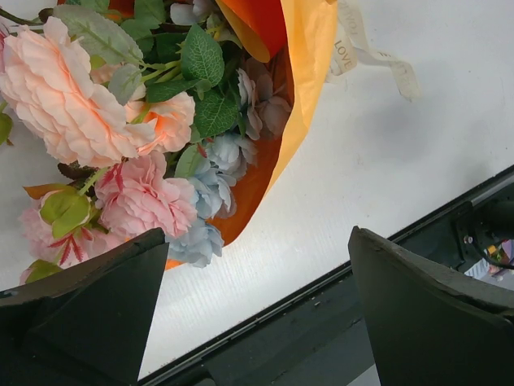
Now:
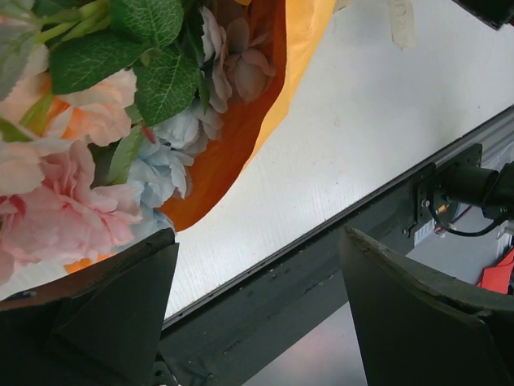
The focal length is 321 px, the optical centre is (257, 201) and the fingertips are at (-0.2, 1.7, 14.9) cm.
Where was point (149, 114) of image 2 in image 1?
[203, 130]
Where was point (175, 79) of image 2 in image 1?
[220, 110]
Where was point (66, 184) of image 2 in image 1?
[147, 177]
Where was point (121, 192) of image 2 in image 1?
[183, 186]
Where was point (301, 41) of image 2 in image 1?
[308, 81]
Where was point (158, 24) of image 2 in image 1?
[209, 71]
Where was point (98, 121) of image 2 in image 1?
[171, 131]
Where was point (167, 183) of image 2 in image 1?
[216, 198]
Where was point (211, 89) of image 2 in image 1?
[247, 123]
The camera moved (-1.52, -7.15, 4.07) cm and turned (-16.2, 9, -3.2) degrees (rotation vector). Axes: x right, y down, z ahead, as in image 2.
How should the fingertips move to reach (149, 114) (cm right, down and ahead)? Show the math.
In image 1: (203, 130)
Lens distortion: small
Corrected for the turn = (203, 130) rotated by (16.2, -9, 3.2) degrees = (147, 15)
Shift in y = 15 − 114 = -99 px
Pixels from centre = 15 − 201 = -186 px
Depth = (focal length × move down − pixels from centre × move ahead) ÷ shift = (321 × (-7.15) − (-186) × 4.07) ÷ (-99) = (-2295.15 − (-757.02)) ÷ (-99) = -1538.13 ÷ (-99) = 15.5 cm
Right of the camera = (x − centre x) × depth ÷ focal length = (149 − 257) × 15.5 ÷ 321 = -5.2 cm
Down from the camera = (y − centre y) × depth ÷ focal length = (114 − 201) × 15.5 ÷ 321 = -4.2 cm
From the fingertips = (right, down, depth) − fingertips = (-5.2, -4.2, 15.5) − (-0.2, 1.7, 14.9) = (-5.0, -5.9, 0.6) cm
Would closing now pinch that exact spot? no
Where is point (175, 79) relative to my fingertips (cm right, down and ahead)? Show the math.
In image 1: (220, 110)
Lens distortion: small
Corrected for the turn = (220, 110) rotated by (16.2, -9, 3.2) degrees = (167, -9)
Shift in y = -9 − 79 = -88 px
Pixels from centre = -9 − 201 = -210 px
Depth = (focal length × move down − pixels from centre × move ahead) ÷ shift = (321 × (-7.15) − (-210) × 4.07) ÷ (-88) = (-2295.15 − (-854.7)) ÷ (-88) = -1440.45 ÷ (-88) = 16.4 cm
Right of the camera = (x − centre x) × depth ÷ focal length = (175 − 257) × 16.4 ÷ 321 = -4.2 cm
Down from the camera = (y − centre y) × depth ÷ focal length = (79 − 201) × 16.4 ÷ 321 = -6.2 cm
From the fingertips = (right, down, depth) − fingertips = (-4.2, -6.2, 16.4) − (-0.2, 1.7, 14.9) = (-4.0, -7.9, 1.5) cm
Would closing now pinch that exact spot? no
